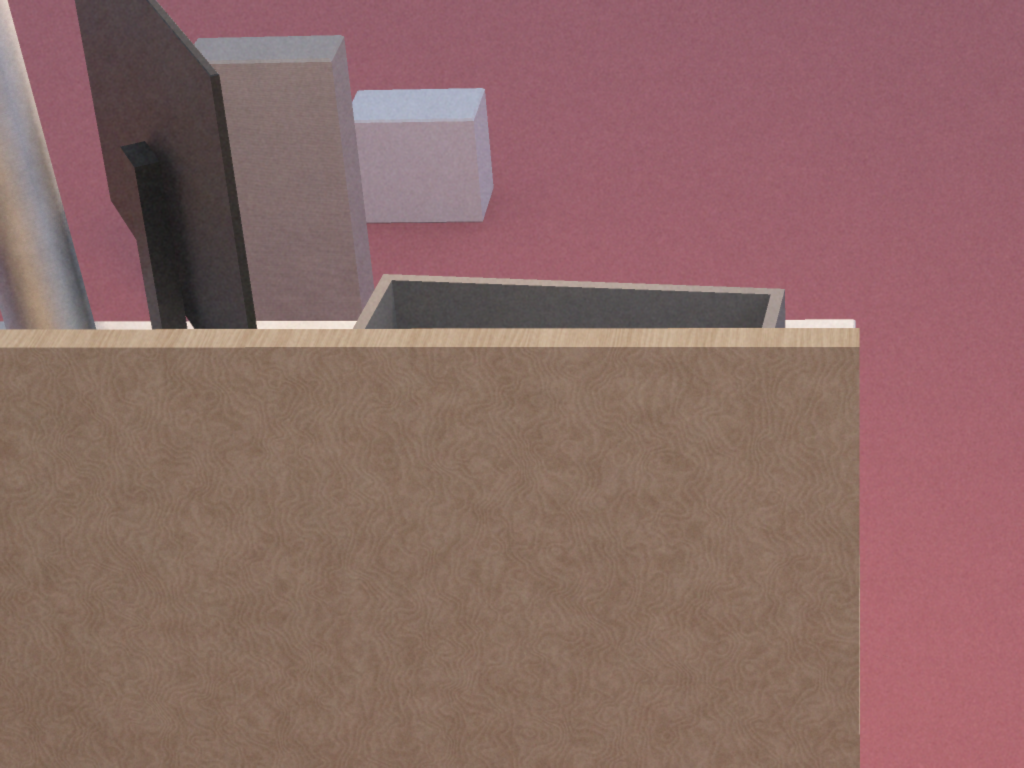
### When you look at this picture and think about how far things are from the camera, which would you say is nearer, point (x=573, y=267) or the monitor at (x=168, y=163)? Answer in a sentence.
Of point (x=573, y=267) and the monitor at (x=168, y=163), nearest the camera position is the monitor at (x=168, y=163).

### When you look at this picture and think about how far things are from the camera, which would you say is nearer, point (x=395, y=311) or point (x=58, y=279)? Answer in a sentence.
Of point (x=395, y=311) and point (x=58, y=279), nearest the camera position is point (x=58, y=279).

### When you look at this picture and think about how far things are from the camera, which would you say is nearer, point (x=245, y=276) or point (x=991, y=77)? Answer in a sentence.
Of point (x=245, y=276) and point (x=991, y=77), nearest the camera position is point (x=245, y=276).

